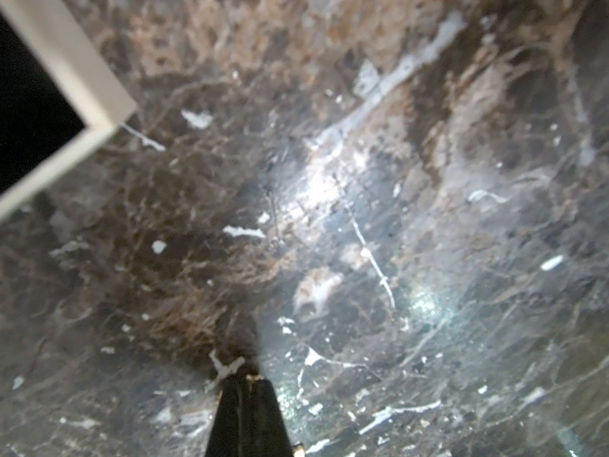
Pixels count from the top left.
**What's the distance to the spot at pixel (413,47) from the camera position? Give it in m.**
Close to 0.077 m.

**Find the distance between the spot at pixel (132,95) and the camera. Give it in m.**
It's roughly 0.061 m from the lens.

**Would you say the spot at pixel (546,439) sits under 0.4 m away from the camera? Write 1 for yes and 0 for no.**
1

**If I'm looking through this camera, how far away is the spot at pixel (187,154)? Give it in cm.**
Close to 6.9 cm.

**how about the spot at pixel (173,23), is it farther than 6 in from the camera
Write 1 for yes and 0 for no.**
0

